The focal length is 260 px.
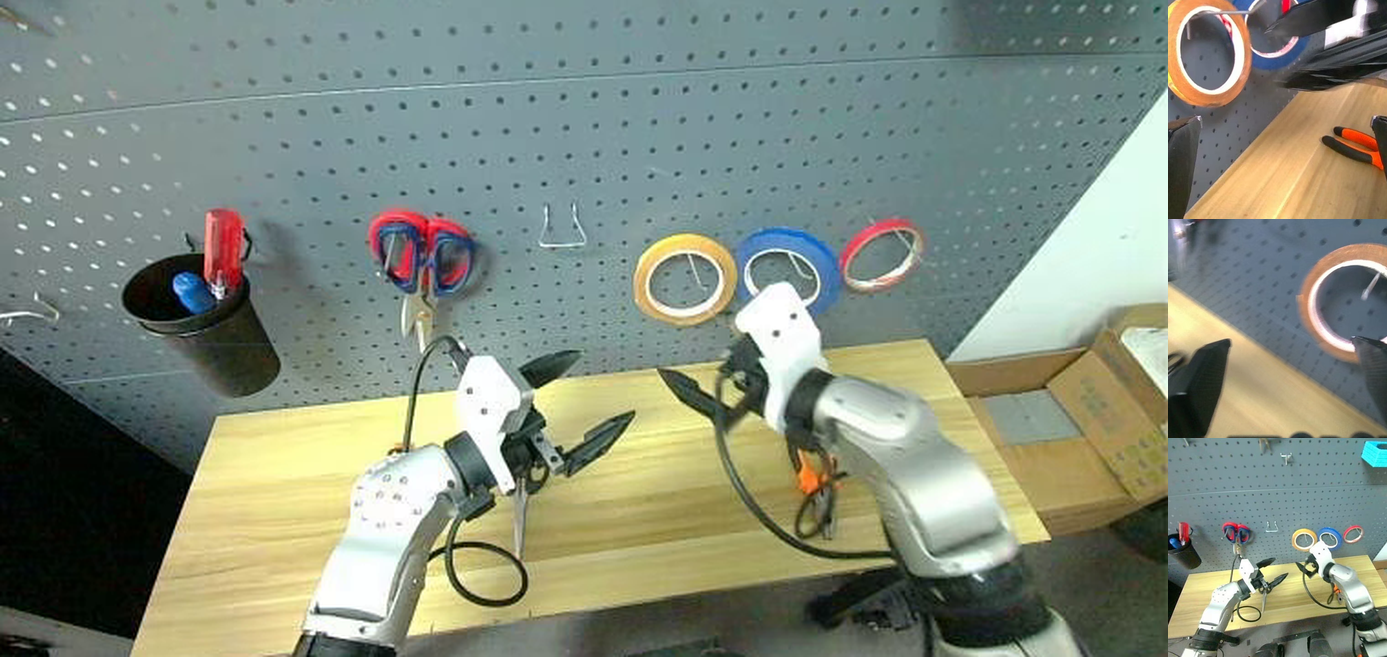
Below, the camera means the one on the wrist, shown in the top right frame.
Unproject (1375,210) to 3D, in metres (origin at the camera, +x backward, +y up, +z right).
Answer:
(-0.325, -0.127, 0.122)

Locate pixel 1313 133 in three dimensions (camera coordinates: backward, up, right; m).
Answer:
(-0.456, -0.042, 0.063)

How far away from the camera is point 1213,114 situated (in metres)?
0.323

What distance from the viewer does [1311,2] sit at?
0.193 m

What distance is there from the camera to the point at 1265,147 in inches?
16.53

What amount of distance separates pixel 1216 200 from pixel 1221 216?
25 mm

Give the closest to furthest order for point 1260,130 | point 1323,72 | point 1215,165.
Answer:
point 1323,72 < point 1215,165 < point 1260,130

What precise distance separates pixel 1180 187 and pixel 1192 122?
2.7 cm

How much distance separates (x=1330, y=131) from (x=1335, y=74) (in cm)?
33.6

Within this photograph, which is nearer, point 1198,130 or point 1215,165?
point 1198,130

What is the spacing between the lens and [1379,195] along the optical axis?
13.58 inches

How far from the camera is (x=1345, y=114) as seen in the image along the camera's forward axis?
0.511 meters

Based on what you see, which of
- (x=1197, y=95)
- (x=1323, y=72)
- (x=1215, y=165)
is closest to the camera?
(x=1323, y=72)

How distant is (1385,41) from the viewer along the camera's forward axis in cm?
13.7

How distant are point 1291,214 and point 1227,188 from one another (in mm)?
94

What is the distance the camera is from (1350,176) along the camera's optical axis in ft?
1.223

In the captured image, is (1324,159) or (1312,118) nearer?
(1324,159)

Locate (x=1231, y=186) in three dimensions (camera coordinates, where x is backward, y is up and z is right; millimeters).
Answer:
(-352, -107, -63)

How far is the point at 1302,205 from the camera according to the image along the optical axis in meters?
0.331

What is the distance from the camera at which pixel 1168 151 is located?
71mm

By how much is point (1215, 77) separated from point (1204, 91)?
0.179 feet

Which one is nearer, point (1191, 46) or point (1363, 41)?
point (1363, 41)
